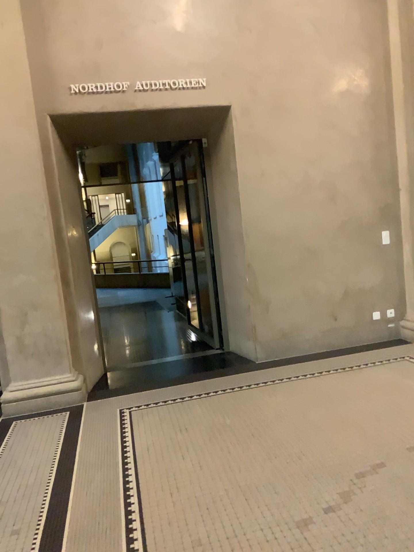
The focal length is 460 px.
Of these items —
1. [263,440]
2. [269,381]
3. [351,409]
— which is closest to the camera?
[263,440]

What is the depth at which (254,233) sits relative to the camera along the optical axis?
480 cm

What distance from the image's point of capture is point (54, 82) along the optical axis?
427cm

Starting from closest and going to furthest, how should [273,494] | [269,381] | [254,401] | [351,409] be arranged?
1. [273,494]
2. [351,409]
3. [254,401]
4. [269,381]

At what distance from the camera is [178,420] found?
3.62 metres

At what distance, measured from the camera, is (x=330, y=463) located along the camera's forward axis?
278 centimetres

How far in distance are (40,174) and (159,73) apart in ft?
5.00

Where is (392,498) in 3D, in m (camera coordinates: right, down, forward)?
(0.98, 1.20, 2.40)

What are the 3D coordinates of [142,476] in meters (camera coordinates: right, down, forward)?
(-0.40, 1.29, 2.85)

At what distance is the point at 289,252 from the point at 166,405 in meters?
2.09

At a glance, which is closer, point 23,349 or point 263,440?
point 263,440

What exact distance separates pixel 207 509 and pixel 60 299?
252 cm

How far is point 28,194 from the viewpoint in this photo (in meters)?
4.17

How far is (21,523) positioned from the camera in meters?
2.51

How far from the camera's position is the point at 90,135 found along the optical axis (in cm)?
496

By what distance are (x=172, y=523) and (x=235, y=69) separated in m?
4.14

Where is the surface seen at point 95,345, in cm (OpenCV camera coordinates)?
(-119, 80, 487)

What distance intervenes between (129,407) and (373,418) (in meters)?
2.00

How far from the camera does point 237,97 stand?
4.68 meters

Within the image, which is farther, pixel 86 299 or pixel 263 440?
pixel 86 299

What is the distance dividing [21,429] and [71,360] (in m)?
0.80

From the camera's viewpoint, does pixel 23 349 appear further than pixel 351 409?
Yes

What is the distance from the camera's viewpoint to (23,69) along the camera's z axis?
409cm
